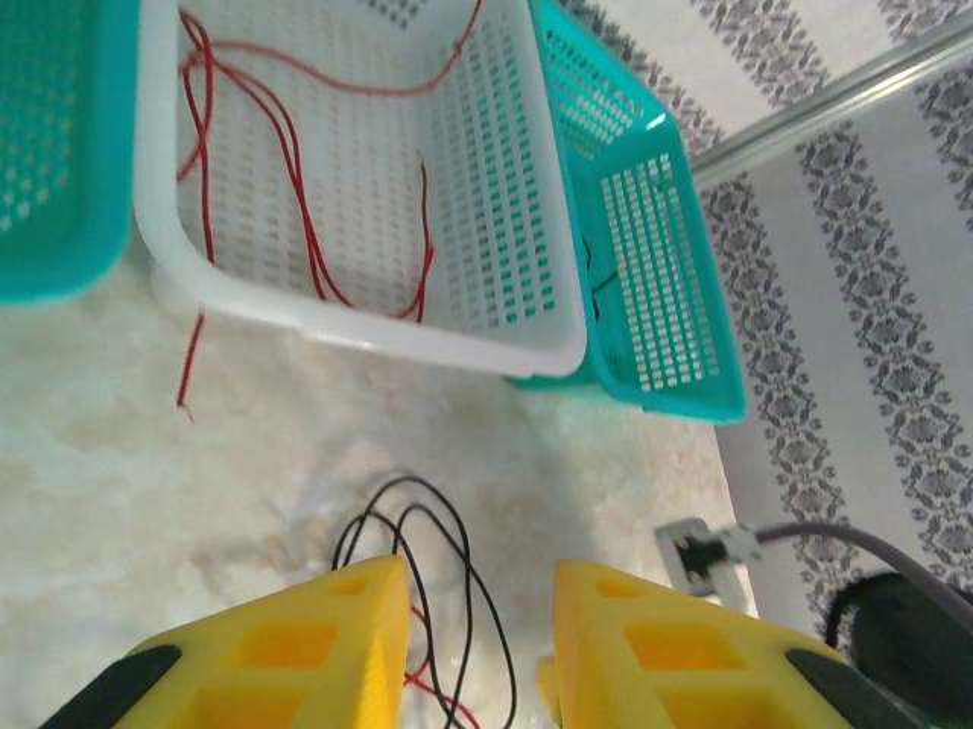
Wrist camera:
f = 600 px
Question: What's the sideways correction so the jaws line up with the teal basket @ (69, 52)?
Answer: 0.148 meters left

Question: Side offset from my fingertips to the white basket @ (505, 312)?
Answer: 0.016 meters right

Question: Along the gripper's pointing direction, how far is the fingertip plane from the teal basket @ (69, 52)?
Answer: 0.169 meters

Question: how far forward along the gripper's pointing direction is the white basket @ (505, 312) relative to the finger tips
Answer: 0.311 meters

